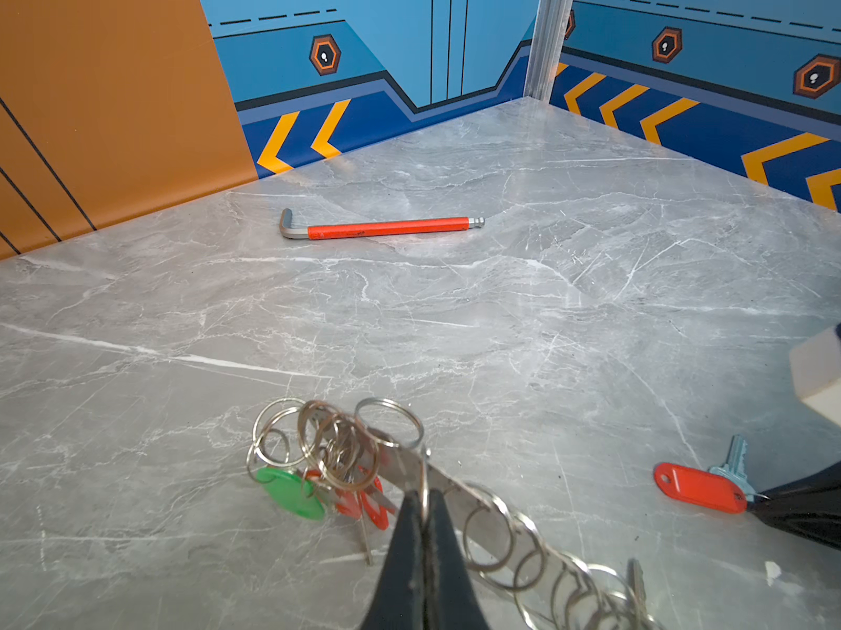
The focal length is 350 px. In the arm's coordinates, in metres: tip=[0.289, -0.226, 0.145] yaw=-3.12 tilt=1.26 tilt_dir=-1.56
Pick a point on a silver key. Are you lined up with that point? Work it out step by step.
Silver key: pixel (732, 469)
Where the gripper would land if it went straight down: (416, 600)
Error right in the picture ≈ 0.207 m
Error up in the picture ≈ 0.061 m
Picture right, in the arm's axes = (cos(yaw), sin(yaw)) = (cos(-3.12), sin(-3.12)) = (-1.000, -0.022)
Picture up, in the arm's axes = (-sin(yaw), cos(yaw)) = (0.022, -1.000)
Move = error right × picture right + error up × picture up = 0.207 × (-1.000, -0.022) + 0.061 × (0.022, -1.000) = (-0.206, -0.066) m
Goal = tip + move = (0.289, -0.226) + (-0.206, -0.066) = (0.083, -0.292) m
Distance to move = √((-0.206)² + (-0.066)²) = 0.216 m
Lined up (within 0.02 m)? 0.216 ≥ 0.02, so no
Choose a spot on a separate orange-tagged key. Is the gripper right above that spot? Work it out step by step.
Separate orange-tagged key: pixel (694, 486)
Where the gripper would land if it went straight down: (416, 600)
Error right in the picture ≈ 0.173 m
Error up in the picture ≈ 0.049 m
Picture right, in the arm's axes = (cos(yaw), sin(yaw)) = (cos(-3.12), sin(-3.12)) = (-1.000, -0.022)
Picture up, in the arm's axes = (-sin(yaw), cos(yaw)) = (0.022, -1.000)
Move = error right × picture right + error up × picture up = 0.173 × (-1.000, -0.022) + 0.049 × (0.022, -1.000) = (-0.172, -0.053) m
Goal = tip + move = (0.289, -0.226) + (-0.172, -0.053) = (0.117, -0.279) m
Distance to move = √((-0.172)² + (-0.053)²) = 0.180 m
Lined up (within 0.02 m)? 0.180 ≥ 0.02, so no
